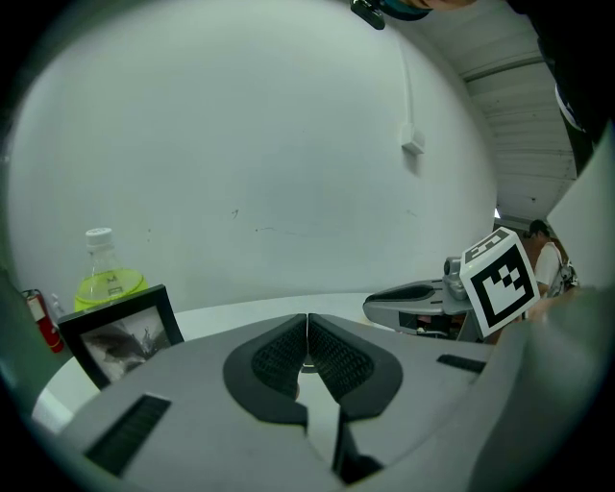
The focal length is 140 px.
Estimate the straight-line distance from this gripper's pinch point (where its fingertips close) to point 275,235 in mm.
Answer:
292

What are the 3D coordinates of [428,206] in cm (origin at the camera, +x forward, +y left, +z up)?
(51.0, -52.4, 16.7)

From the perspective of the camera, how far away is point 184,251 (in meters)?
0.319

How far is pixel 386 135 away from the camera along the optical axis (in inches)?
15.29

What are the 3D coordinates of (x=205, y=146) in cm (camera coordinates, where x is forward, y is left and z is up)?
(27.5, 25.2, 24.4)

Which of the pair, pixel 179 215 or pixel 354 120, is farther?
pixel 354 120

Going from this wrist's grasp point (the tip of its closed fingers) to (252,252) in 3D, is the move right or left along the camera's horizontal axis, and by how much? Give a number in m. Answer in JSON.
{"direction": "left", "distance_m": 0.153}

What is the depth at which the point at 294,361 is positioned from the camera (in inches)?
3.33

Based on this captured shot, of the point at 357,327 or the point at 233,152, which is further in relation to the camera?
the point at 233,152

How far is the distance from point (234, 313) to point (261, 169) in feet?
1.155

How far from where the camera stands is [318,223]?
40.0 centimetres

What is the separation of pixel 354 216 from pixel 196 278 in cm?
49.1

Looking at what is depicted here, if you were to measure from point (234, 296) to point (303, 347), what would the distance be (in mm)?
360

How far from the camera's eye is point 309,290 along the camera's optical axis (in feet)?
1.444

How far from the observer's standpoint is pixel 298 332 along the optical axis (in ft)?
0.298

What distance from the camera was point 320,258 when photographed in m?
0.427

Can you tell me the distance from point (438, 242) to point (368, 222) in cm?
49.9

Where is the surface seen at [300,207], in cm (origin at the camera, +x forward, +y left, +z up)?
(37.7, 1.8, 10.0)

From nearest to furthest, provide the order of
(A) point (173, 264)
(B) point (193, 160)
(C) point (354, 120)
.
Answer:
(B) point (193, 160)
(A) point (173, 264)
(C) point (354, 120)

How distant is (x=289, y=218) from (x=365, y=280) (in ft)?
1.127

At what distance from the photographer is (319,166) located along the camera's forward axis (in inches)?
14.29

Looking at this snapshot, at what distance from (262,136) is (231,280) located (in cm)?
38.8

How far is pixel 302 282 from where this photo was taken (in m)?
0.428

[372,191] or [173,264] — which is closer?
[173,264]

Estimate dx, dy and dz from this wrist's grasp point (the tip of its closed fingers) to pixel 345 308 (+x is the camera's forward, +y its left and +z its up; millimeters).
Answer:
(278, -102, -131)

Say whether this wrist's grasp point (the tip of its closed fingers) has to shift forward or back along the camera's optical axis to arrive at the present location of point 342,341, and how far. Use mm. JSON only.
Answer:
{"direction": "back", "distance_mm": 40}

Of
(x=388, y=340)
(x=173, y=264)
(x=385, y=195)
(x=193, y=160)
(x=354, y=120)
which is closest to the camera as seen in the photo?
(x=388, y=340)
